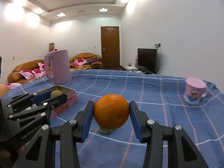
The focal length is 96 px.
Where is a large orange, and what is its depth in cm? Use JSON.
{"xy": [111, 111], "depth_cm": 10.2}
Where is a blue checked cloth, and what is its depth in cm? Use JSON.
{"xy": [156, 89], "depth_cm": 41.6}
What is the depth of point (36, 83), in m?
0.493
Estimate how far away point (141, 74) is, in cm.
48.5
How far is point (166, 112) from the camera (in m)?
0.252
